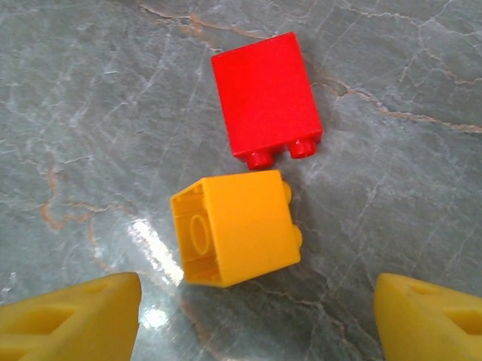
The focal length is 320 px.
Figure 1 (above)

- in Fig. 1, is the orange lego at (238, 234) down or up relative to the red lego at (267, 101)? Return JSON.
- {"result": "down"}
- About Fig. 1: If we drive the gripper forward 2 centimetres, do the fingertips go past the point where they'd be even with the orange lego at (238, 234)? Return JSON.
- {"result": true}
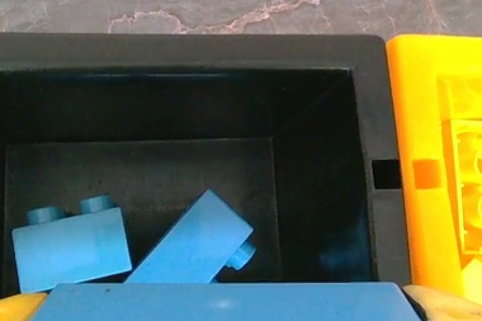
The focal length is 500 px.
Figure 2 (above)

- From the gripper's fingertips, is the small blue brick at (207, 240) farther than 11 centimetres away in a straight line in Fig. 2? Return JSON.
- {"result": false}
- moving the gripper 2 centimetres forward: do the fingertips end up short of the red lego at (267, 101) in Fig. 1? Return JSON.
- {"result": true}
